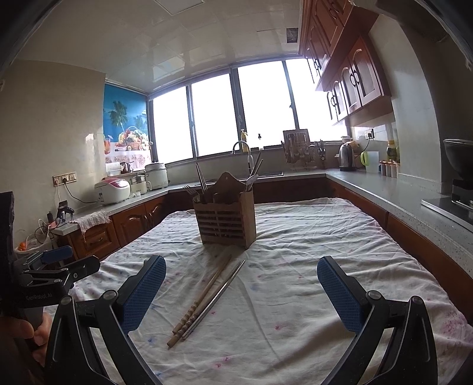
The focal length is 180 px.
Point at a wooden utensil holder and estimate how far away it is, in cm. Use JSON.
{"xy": [224, 224], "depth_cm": 45.2}
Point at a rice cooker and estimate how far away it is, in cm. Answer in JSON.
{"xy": [111, 190], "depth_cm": 123.3}
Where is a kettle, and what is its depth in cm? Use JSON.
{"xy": [347, 160], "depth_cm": 127.9}
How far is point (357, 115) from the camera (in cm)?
116.0
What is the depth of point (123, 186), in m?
1.330
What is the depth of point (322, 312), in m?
0.200
